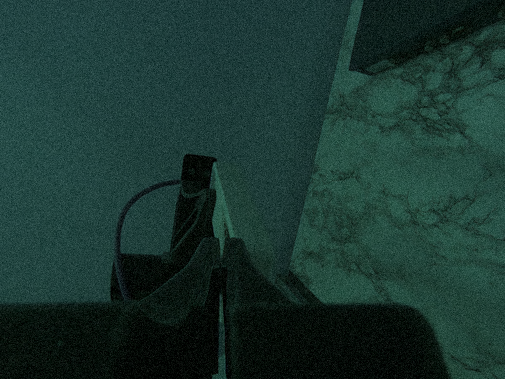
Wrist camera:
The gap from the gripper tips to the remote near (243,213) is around 45 mm.
